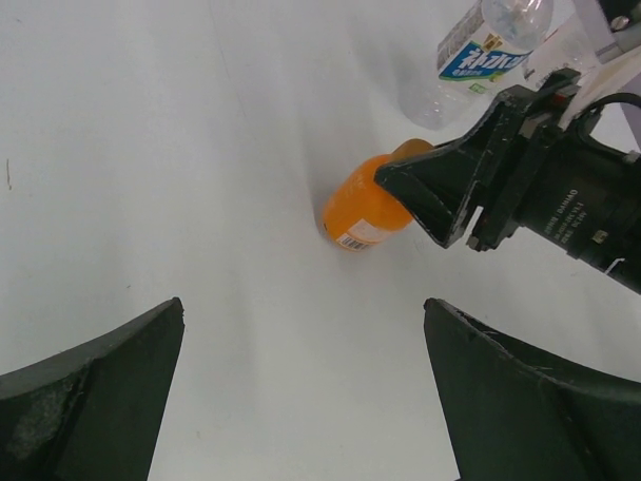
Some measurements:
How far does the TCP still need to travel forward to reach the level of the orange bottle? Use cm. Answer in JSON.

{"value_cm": 15.8}

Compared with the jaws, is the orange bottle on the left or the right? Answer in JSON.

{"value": "right"}

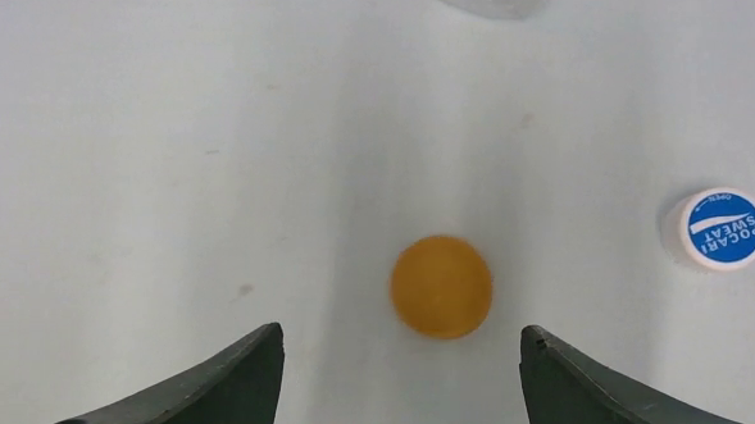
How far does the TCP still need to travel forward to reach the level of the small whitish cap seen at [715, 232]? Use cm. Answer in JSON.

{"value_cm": 3.9}

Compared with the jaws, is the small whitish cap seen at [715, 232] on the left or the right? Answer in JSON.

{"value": "right"}

